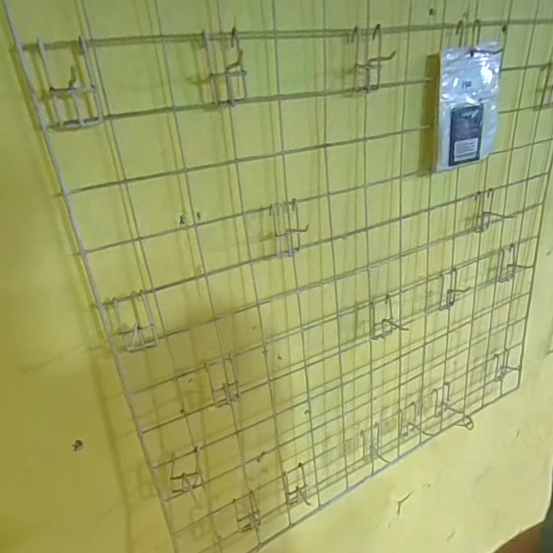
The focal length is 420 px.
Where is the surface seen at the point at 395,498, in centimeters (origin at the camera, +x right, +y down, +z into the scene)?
(24.8, 46.3, 88.1)

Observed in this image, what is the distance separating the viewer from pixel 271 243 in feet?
1.65

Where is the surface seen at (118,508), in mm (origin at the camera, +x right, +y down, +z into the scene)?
(-200, 293, 535)

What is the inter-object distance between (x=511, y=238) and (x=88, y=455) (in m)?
0.72

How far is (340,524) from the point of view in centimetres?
81.9

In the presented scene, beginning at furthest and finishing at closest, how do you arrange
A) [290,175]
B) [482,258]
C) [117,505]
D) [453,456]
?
[453,456] > [482,258] > [117,505] > [290,175]

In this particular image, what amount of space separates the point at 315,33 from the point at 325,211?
18.8 cm

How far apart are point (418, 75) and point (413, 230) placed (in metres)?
0.20

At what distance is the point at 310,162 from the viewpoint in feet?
1.54

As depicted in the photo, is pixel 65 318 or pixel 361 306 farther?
pixel 361 306

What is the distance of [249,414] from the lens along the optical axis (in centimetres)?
59.5

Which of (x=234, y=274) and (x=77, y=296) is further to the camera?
(x=234, y=274)

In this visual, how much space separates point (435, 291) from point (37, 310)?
0.55 meters

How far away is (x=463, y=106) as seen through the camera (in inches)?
20.79

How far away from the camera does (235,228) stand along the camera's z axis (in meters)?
0.46

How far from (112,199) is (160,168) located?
2.14 inches

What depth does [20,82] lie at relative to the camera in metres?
0.34

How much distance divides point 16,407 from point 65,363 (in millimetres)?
63

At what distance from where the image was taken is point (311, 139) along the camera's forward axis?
0.49 meters

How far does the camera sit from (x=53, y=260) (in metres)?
0.40

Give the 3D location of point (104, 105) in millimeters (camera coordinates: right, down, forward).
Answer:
(-149, -149, 367)

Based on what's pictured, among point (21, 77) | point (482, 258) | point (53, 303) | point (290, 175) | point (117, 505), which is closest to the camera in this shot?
point (21, 77)

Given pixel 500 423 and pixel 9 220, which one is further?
pixel 500 423
